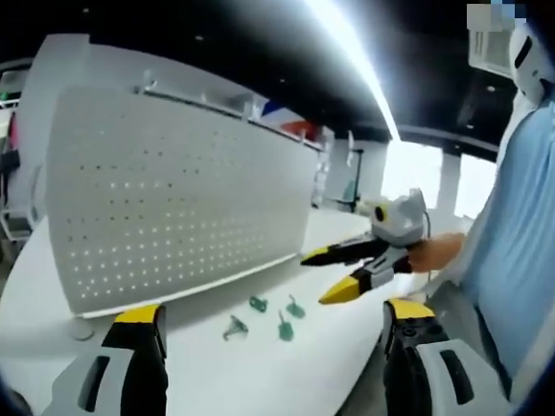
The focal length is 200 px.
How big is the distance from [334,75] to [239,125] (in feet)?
10.024

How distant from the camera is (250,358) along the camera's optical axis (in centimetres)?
24.7

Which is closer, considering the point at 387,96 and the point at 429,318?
the point at 429,318

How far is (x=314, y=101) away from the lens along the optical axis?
3.597 m

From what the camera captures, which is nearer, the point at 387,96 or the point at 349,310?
the point at 349,310

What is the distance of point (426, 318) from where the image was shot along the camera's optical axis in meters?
0.070

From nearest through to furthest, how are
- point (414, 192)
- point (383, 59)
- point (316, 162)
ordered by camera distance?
1. point (414, 192)
2. point (316, 162)
3. point (383, 59)

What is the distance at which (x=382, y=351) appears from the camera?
0.884 feet

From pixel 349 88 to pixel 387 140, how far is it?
2.352m

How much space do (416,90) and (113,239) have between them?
381.3 centimetres

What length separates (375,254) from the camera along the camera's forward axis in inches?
10.95

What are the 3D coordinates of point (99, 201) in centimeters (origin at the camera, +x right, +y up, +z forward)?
(-26.1, 1.0, 21.4)

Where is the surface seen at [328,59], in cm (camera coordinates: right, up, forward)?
(71.4, 204.0, 220.9)

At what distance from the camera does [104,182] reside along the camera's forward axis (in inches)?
8.48

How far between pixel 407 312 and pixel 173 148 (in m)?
0.359

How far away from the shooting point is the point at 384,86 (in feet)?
8.301

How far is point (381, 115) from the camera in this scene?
3720 millimetres

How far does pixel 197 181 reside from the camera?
1.157 ft

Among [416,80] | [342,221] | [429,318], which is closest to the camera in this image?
[429,318]

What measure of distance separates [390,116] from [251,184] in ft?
13.631

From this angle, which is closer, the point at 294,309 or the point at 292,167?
the point at 294,309

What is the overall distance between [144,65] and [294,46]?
201.0cm

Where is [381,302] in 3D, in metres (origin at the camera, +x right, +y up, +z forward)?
(0.272, -0.245, 0.443)
